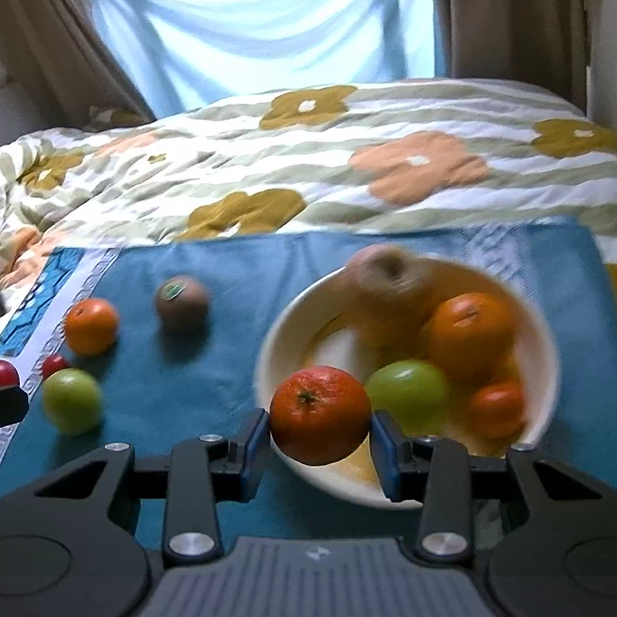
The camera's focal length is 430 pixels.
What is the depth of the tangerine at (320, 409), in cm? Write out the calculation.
True span ≈ 3.3 cm
Opposite edges: (320, 366), (320, 466)
Span in pixels = 466 - 366 = 100 px
Distance = focal length * true span / span in pixels = 430 * 3.3 / 100 = 14.2 cm
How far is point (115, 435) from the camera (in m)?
0.318
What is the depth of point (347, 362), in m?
0.319
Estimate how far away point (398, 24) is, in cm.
127.5
